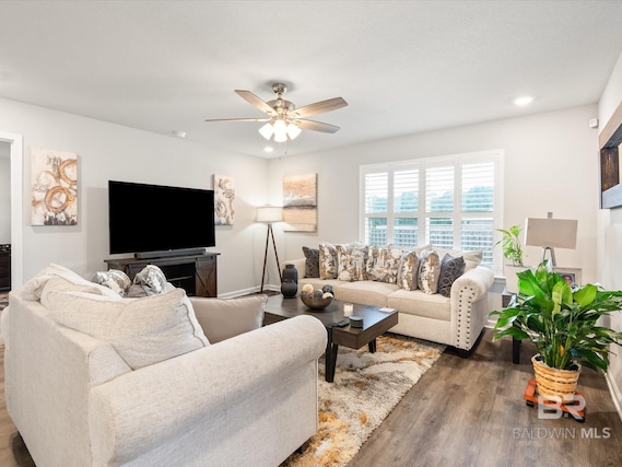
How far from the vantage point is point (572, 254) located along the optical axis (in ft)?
12.3

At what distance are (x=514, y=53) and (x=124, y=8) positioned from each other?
8.59 ft

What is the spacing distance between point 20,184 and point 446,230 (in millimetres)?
4923

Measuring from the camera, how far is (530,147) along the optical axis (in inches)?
156

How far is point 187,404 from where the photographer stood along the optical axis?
110 cm

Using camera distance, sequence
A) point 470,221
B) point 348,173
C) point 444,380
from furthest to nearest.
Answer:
1. point 348,173
2. point 470,221
3. point 444,380

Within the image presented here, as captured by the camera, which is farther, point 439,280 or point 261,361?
point 439,280

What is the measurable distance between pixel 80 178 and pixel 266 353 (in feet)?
12.2

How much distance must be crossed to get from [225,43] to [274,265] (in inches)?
174

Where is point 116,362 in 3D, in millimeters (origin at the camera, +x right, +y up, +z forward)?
(-659, -436, 1137)

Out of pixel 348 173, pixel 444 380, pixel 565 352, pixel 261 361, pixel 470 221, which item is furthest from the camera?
pixel 348 173

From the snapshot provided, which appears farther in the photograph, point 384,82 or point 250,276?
point 250,276

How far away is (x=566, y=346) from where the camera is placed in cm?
222

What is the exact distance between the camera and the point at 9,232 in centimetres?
646

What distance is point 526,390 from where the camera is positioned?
7.96 ft

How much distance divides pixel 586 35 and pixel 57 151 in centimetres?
480

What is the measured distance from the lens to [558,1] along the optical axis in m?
1.99

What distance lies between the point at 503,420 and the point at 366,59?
2.64 m

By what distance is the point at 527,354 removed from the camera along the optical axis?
128 inches

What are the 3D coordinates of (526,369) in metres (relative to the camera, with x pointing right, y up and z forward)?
(1.80, -1.14, 2.96)

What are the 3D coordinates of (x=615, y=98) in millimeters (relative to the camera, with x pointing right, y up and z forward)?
(2334, 1031, 2740)

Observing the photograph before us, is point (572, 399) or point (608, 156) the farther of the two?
point (608, 156)

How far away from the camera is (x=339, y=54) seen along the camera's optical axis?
252cm
